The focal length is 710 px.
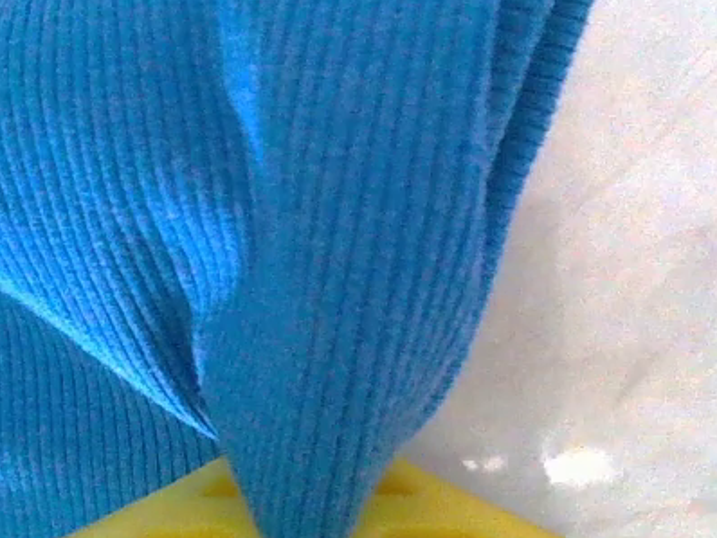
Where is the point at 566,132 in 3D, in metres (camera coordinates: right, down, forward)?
(0.028, -0.019, 0.099)

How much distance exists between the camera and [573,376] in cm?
10.9

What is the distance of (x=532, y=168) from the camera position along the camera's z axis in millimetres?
100

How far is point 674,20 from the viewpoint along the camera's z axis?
9.4cm

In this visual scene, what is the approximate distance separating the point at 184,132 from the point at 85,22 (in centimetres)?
1.7

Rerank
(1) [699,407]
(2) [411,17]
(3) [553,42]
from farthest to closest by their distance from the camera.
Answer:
(1) [699,407]
(3) [553,42]
(2) [411,17]

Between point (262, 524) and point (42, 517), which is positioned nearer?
point (262, 524)

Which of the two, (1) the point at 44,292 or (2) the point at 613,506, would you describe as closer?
(1) the point at 44,292

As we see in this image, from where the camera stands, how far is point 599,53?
0.314ft

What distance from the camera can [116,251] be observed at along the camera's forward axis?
0.257 ft

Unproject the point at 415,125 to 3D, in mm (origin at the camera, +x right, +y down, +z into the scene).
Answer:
(5, -13, 65)

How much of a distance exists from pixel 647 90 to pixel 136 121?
67 millimetres

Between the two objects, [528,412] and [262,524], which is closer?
[262,524]

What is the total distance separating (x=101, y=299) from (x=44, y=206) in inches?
0.51

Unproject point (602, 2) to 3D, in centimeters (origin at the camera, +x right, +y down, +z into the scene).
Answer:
(3.2, -3.5, 9.4)

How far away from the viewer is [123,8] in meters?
0.07

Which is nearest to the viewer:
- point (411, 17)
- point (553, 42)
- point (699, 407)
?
point (411, 17)

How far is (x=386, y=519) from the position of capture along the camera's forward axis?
74 millimetres

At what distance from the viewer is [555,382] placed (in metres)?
0.11

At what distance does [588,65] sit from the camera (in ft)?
0.32

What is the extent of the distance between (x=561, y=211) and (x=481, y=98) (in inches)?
1.54

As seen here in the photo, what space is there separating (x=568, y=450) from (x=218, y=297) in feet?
0.20

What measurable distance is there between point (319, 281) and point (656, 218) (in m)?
0.06
